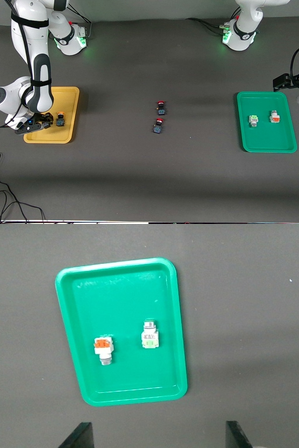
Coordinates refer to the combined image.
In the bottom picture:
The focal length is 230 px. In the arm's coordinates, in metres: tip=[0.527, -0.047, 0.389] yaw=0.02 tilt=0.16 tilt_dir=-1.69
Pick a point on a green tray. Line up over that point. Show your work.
Green tray: pixel (123, 284)
Spot straight below the gripper: (173, 337)
Gap right in the image ≈ -0.112 m
Gap up in the image ≈ 0.121 m
Image right, in the arm's axes = (cos(yaw), sin(yaw)) = (cos(0.02), sin(0.02)) = (1.000, 0.020)
Image up, in the arm's axes = (-sin(yaw), cos(yaw)) = (-0.020, 1.000)
Move = gap right × image right + gap up × image up = -0.112 × (1.000, 0.020) + 0.121 × (-0.020, 1.000) = (-0.114, 0.119) m
Goal = tip + move = (0.527, -0.047) + (-0.114, 0.119) = (0.413, 0.072) m
Length of the move = √((-0.114)² + 0.119²) = 0.165 m
Lined up already (within 0.02 m)? 0.165 ≥ 0.02, so no
